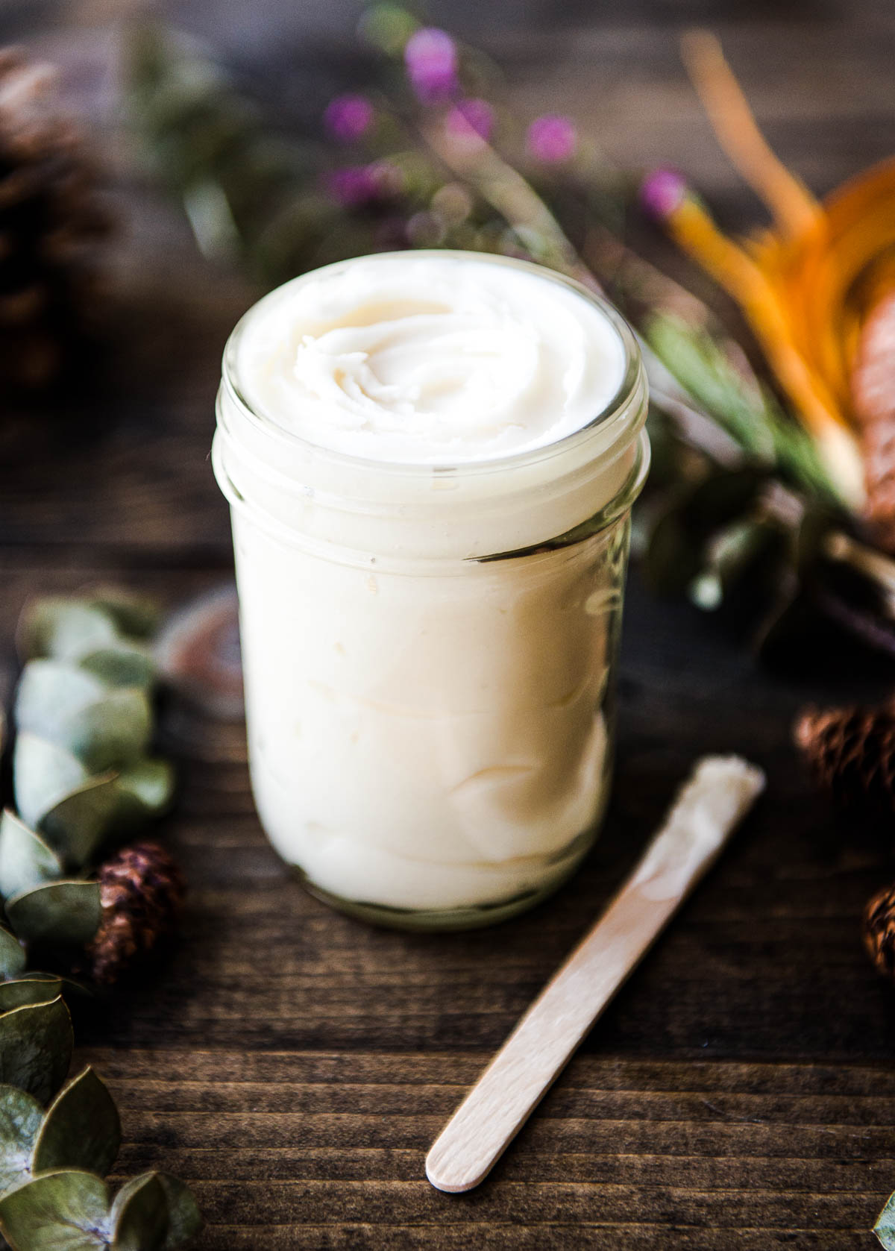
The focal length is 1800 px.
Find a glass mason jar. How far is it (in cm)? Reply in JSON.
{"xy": [432, 654], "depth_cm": 29.2}
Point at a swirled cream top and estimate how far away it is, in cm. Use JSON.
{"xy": [429, 356], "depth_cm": 30.2}
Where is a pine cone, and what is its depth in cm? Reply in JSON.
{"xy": [133, 908], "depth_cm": 31.4}
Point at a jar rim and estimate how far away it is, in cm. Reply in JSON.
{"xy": [465, 465], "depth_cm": 27.6}
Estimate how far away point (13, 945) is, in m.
0.298
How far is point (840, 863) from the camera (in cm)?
34.3
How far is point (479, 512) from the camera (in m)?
0.279
